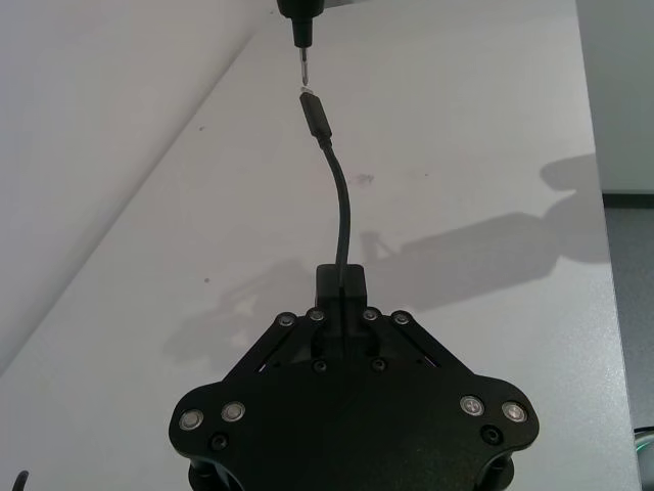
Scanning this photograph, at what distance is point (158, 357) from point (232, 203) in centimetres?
18.5

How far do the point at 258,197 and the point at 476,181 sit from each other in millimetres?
231

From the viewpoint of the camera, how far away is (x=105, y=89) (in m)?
0.50

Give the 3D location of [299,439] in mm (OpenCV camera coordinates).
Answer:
(-7, 49, 101)

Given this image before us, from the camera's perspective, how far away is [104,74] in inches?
19.52

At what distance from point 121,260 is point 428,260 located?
32.3 cm

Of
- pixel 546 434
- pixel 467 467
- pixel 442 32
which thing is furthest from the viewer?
pixel 442 32

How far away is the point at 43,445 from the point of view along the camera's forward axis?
1.048 feet

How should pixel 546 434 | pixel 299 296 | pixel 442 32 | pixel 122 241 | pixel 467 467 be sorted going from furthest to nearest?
pixel 442 32 → pixel 122 241 → pixel 299 296 → pixel 546 434 → pixel 467 467

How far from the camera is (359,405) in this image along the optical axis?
0.360 feet

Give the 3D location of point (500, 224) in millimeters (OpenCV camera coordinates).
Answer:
(153, -20, 352)

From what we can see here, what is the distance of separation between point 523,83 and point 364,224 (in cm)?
27.3

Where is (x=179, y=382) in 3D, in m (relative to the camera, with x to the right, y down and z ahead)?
(-0.120, 0.111, 0.329)

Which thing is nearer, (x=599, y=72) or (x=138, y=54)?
(x=138, y=54)

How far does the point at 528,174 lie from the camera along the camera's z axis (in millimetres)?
380

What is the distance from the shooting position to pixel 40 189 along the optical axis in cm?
43.7

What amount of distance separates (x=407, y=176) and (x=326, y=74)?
26.3cm

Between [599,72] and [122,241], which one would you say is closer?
[122,241]

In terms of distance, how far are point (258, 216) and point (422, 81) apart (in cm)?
28.1

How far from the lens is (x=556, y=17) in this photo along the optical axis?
54.5cm

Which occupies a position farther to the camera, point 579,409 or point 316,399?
point 579,409

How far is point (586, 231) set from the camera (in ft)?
1.08

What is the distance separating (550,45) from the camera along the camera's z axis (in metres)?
0.51
